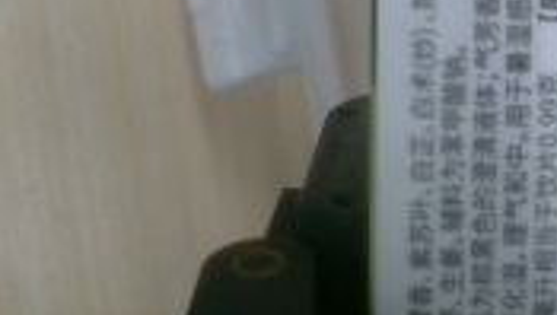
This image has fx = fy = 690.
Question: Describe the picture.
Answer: A blurry close-up shows dark gripper parts beside a white panel with Chinese text and a green edge, with a whitish object on a pale wood-like surface behind.

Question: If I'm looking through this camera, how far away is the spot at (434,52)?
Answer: 64 mm.

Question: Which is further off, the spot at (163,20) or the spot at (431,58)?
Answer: The spot at (163,20).

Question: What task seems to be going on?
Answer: The gripper seems to be picking up or moving a medicine box over a table.

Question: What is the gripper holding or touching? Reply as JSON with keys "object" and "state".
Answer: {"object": "white box with printed Chinese text", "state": "appears held or touched"}

